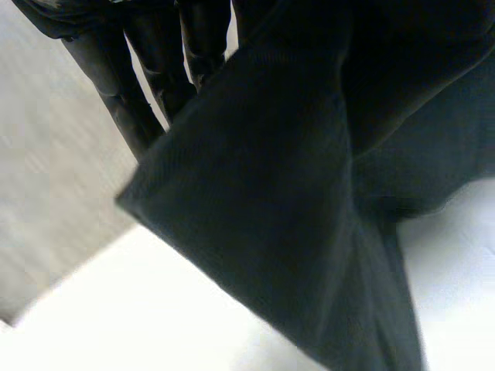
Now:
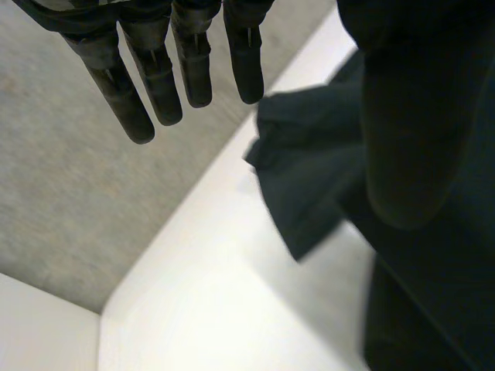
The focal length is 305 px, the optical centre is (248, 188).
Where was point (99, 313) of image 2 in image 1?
[8, 322]
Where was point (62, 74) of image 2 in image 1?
[52, 57]
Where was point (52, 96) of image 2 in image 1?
[34, 75]
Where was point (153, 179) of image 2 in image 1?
[117, 189]
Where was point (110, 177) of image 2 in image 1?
[72, 176]
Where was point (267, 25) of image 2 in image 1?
hidden
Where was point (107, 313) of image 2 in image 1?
[19, 325]
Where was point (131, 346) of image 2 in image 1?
out of view
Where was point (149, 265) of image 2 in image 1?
[85, 281]
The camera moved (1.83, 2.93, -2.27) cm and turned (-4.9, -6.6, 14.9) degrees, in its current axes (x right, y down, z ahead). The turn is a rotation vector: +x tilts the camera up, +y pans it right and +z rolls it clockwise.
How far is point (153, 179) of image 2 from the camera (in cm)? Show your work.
Same point in image 1: (117, 189)
Lens distortion: small
With the camera's turn undone = (117, 189) rotated by (4.9, 6.6, -14.9) degrees = (158, 192)
Disparity in y = 192 - 179 = 13 px
Pixels from centre = 192 - 188 = 4 px
Depth = (focal length * move down - pixels from centre * move ahead) / disparity = (305 * 2.93 - 4 * (-2.27)) / 13 = (893.65 - (-9.08)) / 13 = 902.73 / 13 = 69.4 cm
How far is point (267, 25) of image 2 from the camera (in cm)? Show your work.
Same point in image 1: hidden, so can't triangulate
Estimated depth ~ 73.0 cm
